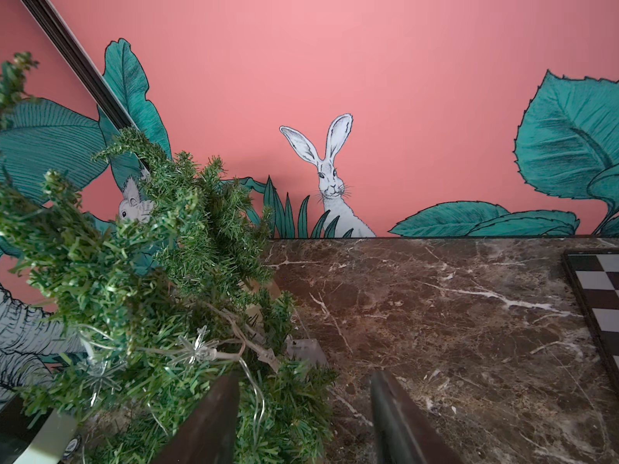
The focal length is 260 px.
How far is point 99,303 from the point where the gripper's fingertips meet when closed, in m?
0.129

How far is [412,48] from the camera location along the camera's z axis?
430mm

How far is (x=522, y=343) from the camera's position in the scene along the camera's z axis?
39.0 centimetres

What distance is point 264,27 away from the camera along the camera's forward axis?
0.481 m

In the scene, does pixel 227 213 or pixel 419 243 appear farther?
pixel 419 243

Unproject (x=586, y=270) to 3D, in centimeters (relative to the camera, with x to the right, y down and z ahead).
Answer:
(41.9, 5.5, 40.7)

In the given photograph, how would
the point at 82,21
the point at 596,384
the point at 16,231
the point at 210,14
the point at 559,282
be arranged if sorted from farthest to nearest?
the point at 82,21 → the point at 210,14 → the point at 559,282 → the point at 596,384 → the point at 16,231

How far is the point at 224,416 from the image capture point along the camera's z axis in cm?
7.5

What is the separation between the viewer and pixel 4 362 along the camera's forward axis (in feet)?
1.658

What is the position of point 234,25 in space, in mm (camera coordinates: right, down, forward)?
(-143, -362, 494)

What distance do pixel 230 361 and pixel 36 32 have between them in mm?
852

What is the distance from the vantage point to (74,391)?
0.487 ft

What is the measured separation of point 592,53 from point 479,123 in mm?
137

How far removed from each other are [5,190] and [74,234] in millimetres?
33

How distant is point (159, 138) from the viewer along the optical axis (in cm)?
73.1

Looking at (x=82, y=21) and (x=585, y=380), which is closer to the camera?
(x=585, y=380)

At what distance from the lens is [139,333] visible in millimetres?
135

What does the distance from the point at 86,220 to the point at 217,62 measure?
0.514 metres

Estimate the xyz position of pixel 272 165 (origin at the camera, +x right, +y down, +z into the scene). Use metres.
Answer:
(-0.094, -0.156, 0.662)

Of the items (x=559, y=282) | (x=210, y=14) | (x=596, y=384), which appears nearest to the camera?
(x=596, y=384)

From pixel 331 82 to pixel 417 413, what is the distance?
20.85 inches

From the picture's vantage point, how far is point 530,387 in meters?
0.351

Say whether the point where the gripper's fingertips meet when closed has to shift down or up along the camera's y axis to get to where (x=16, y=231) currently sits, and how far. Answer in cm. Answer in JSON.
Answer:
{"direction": "up", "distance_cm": 5.3}

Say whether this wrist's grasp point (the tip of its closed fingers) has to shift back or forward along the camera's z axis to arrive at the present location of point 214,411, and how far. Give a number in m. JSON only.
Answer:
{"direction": "back", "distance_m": 0.024}

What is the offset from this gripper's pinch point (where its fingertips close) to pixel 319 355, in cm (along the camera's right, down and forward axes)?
(1.8, 13.5, 32.7)

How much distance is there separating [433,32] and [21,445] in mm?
600

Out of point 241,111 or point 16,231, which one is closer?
point 16,231
